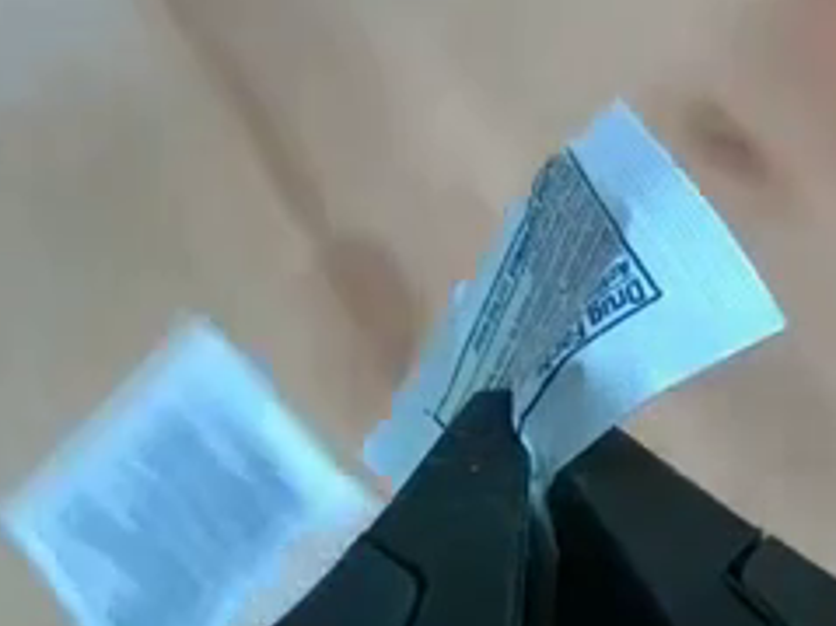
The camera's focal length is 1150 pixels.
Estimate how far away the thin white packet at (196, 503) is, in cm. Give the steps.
Actual span ≈ 5.0 cm
Endpoints: (70, 618), (293, 416)
Apparent span = √((293 - 70)² + (618 - 416)²) = 301 px
Distance = focal length · actual span / apparent span = 1150 · 5.0 / 301 = 19.1 cm
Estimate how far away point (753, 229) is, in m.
0.193
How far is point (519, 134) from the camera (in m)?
0.212
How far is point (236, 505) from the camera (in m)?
0.192
